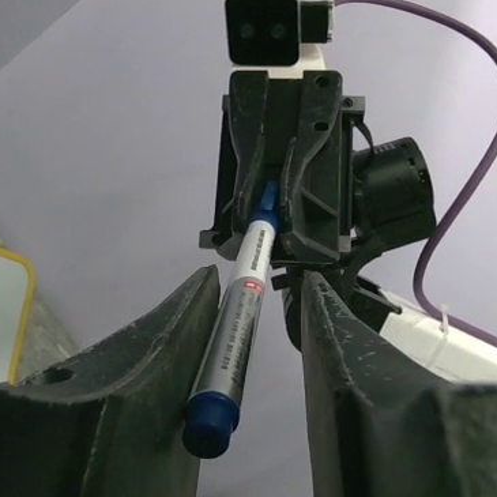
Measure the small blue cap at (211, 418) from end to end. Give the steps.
Real size ≈ 1.1 cm
Endpoints: (206, 457), (216, 393)
Apparent size = √((216 − 206)² + (457 − 393)²) = 65 px
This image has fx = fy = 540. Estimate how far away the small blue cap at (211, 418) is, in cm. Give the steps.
Distance from the camera = focal length × real size ÷ apparent size = 540 × 1.1 ÷ 65 = 9.1 cm
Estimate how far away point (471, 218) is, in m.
0.746
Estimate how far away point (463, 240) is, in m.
0.747
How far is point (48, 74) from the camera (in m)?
0.797
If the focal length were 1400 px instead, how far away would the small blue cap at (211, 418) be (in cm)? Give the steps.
Distance from the camera = focal length × real size ÷ apparent size = 1400 × 1.1 ÷ 65 = 23.7 cm
